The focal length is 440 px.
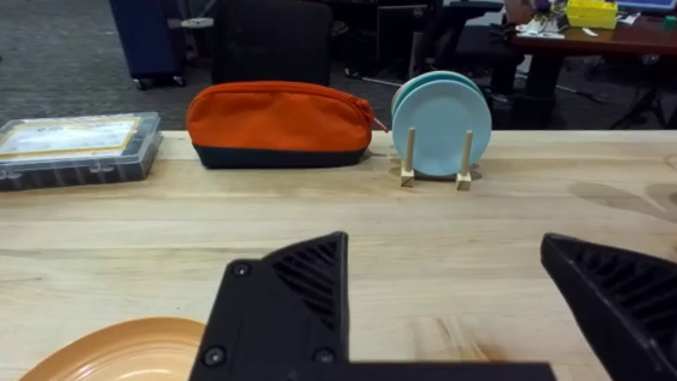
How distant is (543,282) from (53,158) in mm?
565

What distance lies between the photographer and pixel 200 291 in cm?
40.2

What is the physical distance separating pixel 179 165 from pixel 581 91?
111.72 inches

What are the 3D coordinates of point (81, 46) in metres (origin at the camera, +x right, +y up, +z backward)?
(-2.135, 1.196, -3.750)

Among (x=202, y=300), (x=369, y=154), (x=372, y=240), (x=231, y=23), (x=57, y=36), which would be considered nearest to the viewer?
(x=202, y=300)

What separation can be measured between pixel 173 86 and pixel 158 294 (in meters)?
2.88

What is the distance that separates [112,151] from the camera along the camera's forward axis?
1.802 feet

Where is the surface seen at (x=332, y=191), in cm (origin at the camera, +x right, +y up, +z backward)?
(-0.7, -0.1, -53.7)

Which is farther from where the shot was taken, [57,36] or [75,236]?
[57,36]

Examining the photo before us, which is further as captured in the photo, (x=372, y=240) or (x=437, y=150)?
(x=437, y=150)

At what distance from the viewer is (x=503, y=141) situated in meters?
0.64

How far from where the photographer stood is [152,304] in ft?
1.28

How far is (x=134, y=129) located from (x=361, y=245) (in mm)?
353

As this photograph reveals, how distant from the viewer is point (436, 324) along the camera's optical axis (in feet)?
1.20

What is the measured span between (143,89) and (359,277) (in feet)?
9.65

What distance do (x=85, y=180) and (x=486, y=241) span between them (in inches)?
19.03

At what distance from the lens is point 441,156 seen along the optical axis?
52.9 cm

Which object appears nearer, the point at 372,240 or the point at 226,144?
the point at 372,240

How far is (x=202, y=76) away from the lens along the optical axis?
3177mm

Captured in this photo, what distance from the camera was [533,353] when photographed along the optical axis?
13.40 inches

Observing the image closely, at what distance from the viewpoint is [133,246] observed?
0.46 metres

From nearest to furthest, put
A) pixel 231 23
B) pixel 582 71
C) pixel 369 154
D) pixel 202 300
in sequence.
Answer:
pixel 202 300
pixel 369 154
pixel 231 23
pixel 582 71

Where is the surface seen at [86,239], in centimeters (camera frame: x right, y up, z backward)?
(-26.5, -5.2, -46.6)
